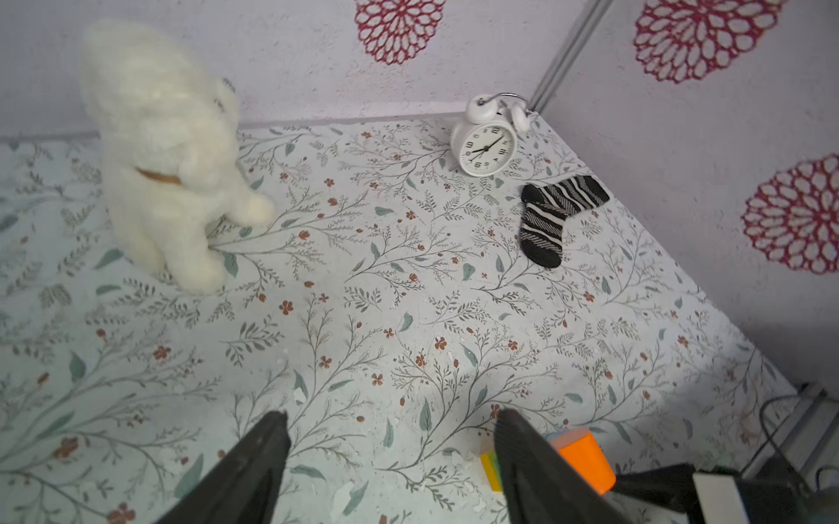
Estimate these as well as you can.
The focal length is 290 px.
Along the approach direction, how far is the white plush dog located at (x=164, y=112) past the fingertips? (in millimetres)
178 millimetres
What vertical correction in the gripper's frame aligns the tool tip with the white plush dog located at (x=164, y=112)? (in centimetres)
Up: 8.2 centimetres
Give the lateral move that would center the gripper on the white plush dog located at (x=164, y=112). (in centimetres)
Left: 17.3 centimetres
